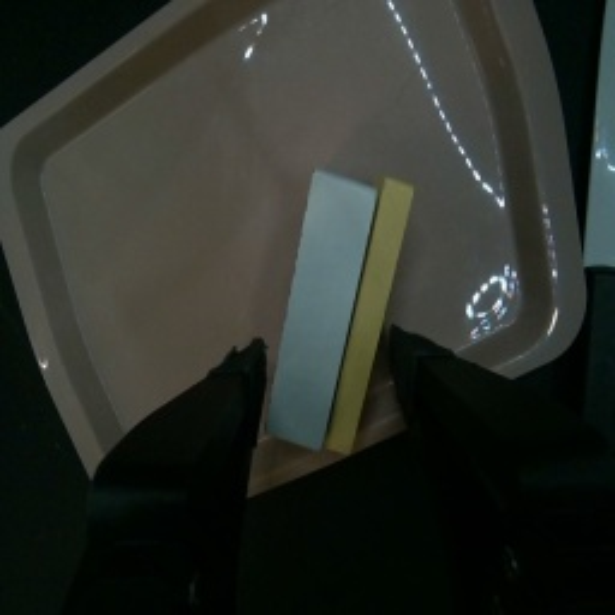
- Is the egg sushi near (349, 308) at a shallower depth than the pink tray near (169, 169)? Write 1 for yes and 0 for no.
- 1
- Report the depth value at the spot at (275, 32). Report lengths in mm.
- 147 mm
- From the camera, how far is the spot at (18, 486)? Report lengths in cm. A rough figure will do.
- 18 cm
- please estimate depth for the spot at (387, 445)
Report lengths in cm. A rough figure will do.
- 16 cm
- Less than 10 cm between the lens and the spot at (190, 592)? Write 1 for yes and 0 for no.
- 1
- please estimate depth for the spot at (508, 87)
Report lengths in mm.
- 134 mm
